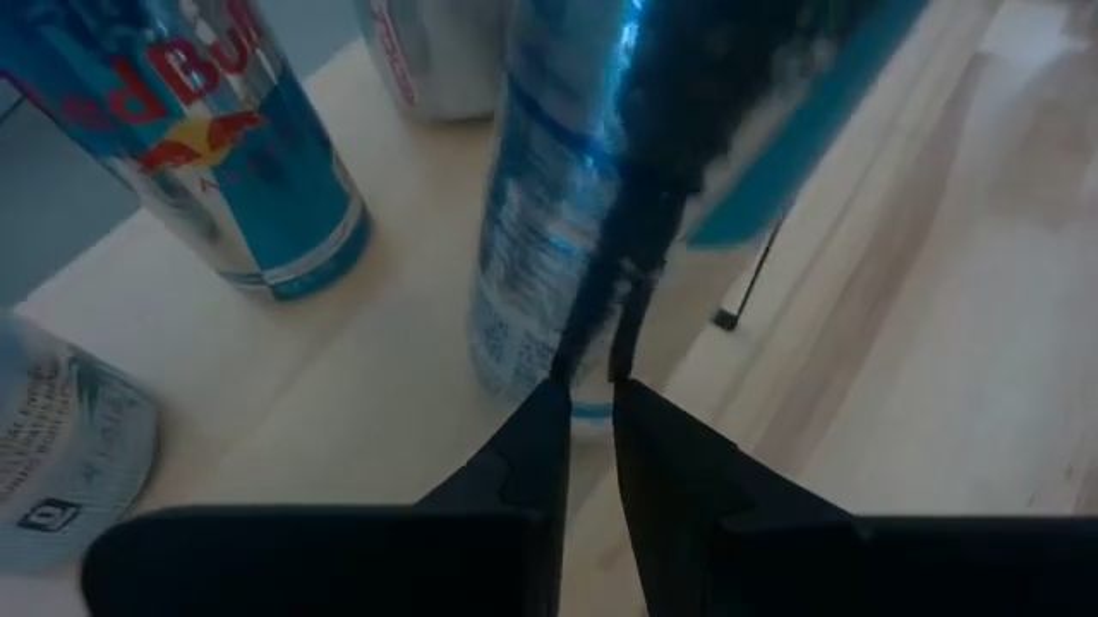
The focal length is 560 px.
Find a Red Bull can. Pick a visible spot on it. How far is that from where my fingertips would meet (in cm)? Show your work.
Where the fingertips would meet: at (604, 410), depth ~ 11.0 cm
Red Bull can: at (158, 76), depth ~ 11.1 cm
Ahead = object depth - fingertip depth = 11.1 - 11.0 = 0.1 cm
Right of the fingertips ~ -9.0 cm
Down from the fingertips ~ -6.7 cm
Straight-line distance = sqrt(ahead**2 + right**2 + down**2) = sqrt(0.1**2 + (-9.0)**2 + (-6.7)**2) = 11.2 cm
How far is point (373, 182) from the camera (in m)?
0.204
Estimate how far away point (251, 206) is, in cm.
14.6
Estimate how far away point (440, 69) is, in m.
0.186
